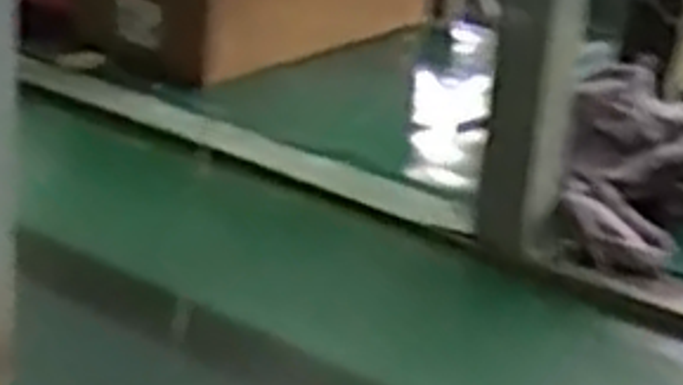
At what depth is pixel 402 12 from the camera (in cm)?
135.2

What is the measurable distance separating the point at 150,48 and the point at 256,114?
125 millimetres

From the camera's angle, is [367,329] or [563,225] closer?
[367,329]

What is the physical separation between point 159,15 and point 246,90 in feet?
0.333

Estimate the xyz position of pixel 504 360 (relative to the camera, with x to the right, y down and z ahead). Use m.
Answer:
(0.091, 0.094, 0.804)

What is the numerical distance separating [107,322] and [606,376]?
27.3 cm

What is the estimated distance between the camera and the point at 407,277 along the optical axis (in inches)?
35.11

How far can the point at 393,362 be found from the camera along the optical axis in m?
0.799

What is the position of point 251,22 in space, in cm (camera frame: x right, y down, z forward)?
(-7.6, -14.4, 120.2)

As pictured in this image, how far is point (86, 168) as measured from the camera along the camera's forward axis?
98.9cm

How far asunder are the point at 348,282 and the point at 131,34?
0.384 metres

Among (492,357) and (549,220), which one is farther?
(549,220)

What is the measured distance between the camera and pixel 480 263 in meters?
0.900

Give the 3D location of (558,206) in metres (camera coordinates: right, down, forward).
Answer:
(0.139, 0.009, 0.913)

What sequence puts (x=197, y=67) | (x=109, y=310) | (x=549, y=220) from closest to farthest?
(x=109, y=310), (x=549, y=220), (x=197, y=67)

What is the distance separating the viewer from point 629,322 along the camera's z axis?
0.839 m

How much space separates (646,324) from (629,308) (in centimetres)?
1.9

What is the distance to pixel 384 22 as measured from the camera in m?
1.328

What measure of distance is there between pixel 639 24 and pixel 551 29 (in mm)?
236

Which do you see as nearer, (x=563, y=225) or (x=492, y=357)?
(x=492, y=357)

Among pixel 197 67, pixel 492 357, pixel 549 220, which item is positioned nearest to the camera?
pixel 492 357

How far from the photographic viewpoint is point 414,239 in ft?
3.062

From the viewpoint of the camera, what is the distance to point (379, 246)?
929mm
